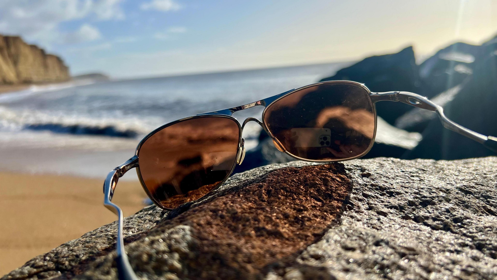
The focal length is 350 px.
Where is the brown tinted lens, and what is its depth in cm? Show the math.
Location: (323, 122)
Opposite edges: (266, 124), (374, 119)
Span in pixels = √((374 − 266)² + (124 − 119)²) = 108 px
True span ≈ 5.9 cm
Depth = focal length × true span / span in pixels = 350 × 5.9 / 108 = 19.1 cm
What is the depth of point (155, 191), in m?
0.17
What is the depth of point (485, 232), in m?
0.13
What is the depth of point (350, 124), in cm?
18.9
